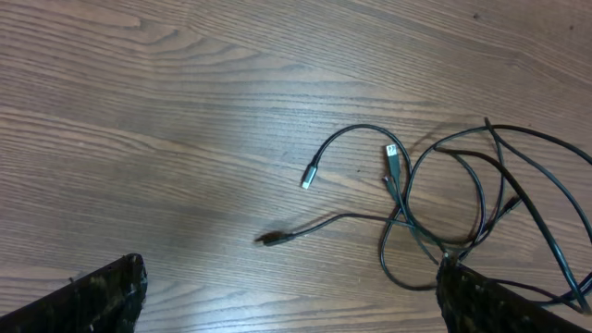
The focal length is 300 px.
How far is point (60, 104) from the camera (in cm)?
31.5
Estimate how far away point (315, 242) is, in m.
0.384
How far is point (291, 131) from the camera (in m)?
0.366
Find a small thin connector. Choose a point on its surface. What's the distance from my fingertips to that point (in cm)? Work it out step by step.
Where the fingertips would meet: at (294, 273), depth ≈ 9.5 cm
Small thin connector: at (276, 237), depth ≈ 37.2 cm
Ahead = object depth − fingertip depth = 37.2 − 9.5 = 27.7 cm
Right of the fingertips ≈ -2.5 cm
Down from the fingertips ≈ 5.3 cm
Total distance = √(ahead² + right² + down²) = √(27.7² + (-2.5)² + 5.3²) = 28.3 cm
